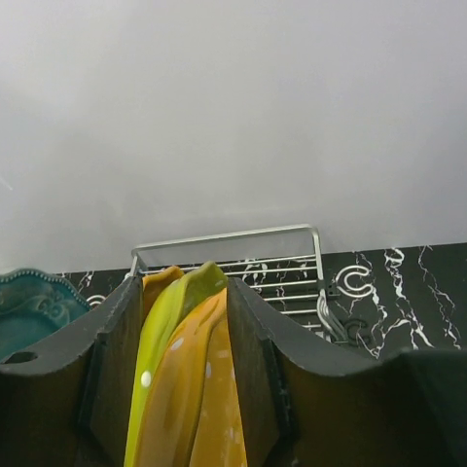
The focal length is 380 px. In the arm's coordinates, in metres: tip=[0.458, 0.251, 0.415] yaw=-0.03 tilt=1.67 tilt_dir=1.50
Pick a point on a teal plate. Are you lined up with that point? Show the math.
Teal plate: pixel (1, 315)
Going straight down, the gripper lands at: (212, 338)
Gap right in the picture ≈ -0.169 m
Gap up in the picture ≈ 0.071 m
Picture right, in the arm's axes = (cos(yaw), sin(yaw)) = (cos(-0.03), sin(-0.03)) = (1.000, -0.030)
Picture up, in the arm's axes = (-sin(yaw), cos(yaw)) = (0.030, 1.000)
Move = gap right · picture right + gap up · picture up = -0.169 · (1.000, -0.030) + 0.071 · (0.030, 1.000) = (-0.167, 0.076) m
New position = tip + move = (0.458, 0.251) + (-0.167, 0.076) = (0.291, 0.327) m
Distance to move = √((-0.167)² + 0.076²) = 0.183 m
Lined up (within 0.02 m)? 0.183 ≥ 0.02, so no
